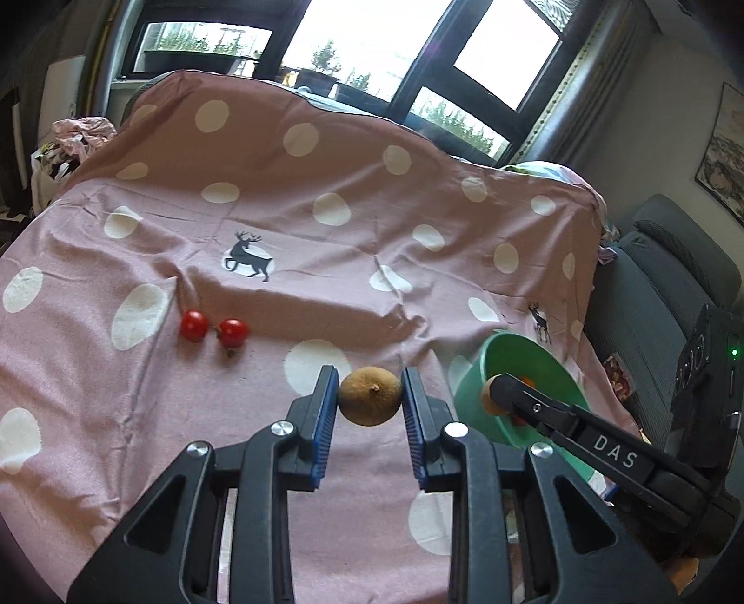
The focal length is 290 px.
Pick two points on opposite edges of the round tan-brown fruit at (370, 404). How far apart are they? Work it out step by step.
Physical size ≈ 2.4 cm
Edge pixels: (370, 366), (370, 426)
Apparent size = 426 - 366 = 60 px
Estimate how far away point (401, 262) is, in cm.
45.8
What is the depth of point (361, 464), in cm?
20.9
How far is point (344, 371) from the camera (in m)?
0.278
